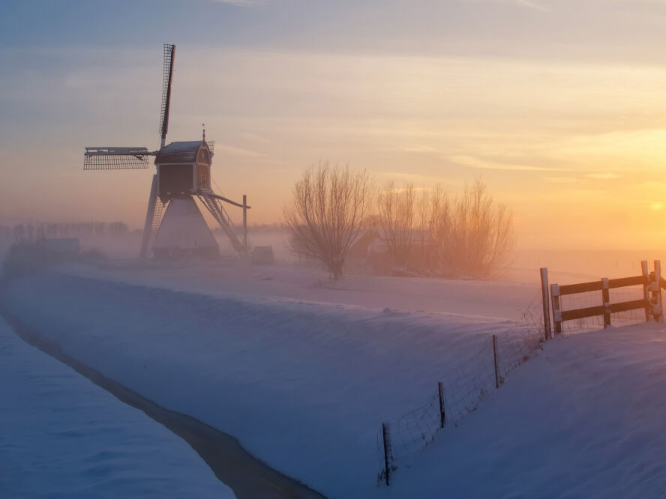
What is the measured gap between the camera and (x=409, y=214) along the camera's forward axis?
186 feet

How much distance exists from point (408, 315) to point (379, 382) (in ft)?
12.0

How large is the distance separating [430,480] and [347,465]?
2.07m

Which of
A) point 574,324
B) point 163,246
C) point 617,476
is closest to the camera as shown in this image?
point 617,476

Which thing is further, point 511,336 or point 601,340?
point 511,336

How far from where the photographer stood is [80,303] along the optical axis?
32833 mm

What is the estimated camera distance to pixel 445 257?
56720 mm

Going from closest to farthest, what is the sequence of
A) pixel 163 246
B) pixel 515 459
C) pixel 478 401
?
pixel 515 459 < pixel 478 401 < pixel 163 246

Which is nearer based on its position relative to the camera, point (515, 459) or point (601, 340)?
point (515, 459)

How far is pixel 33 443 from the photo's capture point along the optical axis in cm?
945

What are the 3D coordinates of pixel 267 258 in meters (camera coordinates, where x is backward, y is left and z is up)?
(-63.98, 7.22, -1.04)

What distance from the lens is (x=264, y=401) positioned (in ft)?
45.7

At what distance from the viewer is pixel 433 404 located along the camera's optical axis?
11.3m

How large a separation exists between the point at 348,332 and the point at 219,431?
452cm

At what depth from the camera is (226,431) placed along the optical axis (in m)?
13.5

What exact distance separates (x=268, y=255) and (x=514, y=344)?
5337 centimetres

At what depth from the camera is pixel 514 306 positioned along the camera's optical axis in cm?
2810

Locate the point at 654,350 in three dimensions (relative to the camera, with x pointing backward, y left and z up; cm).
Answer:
(-969, -543, -171)

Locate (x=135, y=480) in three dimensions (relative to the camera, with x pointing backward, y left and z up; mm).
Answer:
(-7960, 2694, -3157)

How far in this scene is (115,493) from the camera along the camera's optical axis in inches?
297

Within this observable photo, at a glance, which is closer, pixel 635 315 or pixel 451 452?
pixel 451 452

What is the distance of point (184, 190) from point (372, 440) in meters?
42.9

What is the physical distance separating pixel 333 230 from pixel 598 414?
35.9 m
